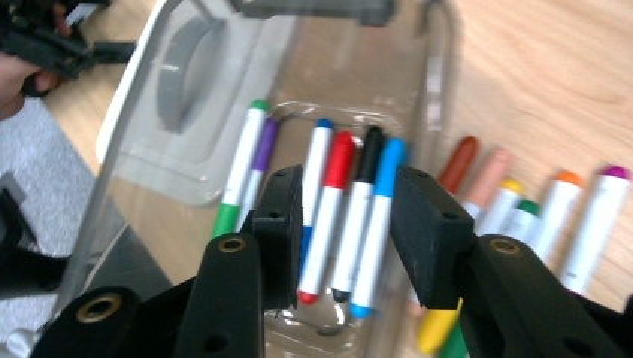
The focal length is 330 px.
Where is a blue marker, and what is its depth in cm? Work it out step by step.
Position in the image: (391, 157)
Endpoints: (358, 318), (396, 138)
Size in pixels = sqrt((396 - 358)^2 + (318 - 138)^2) = 184 px
True size ≈ 13.6 cm
Depth = focal length * true size / size in pixels = 330 * 13.6 / 184 = 24.4 cm
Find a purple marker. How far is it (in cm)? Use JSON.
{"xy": [600, 212], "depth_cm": 21.3}
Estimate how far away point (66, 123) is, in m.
0.36
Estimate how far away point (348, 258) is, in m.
0.24
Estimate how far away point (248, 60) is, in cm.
31.0
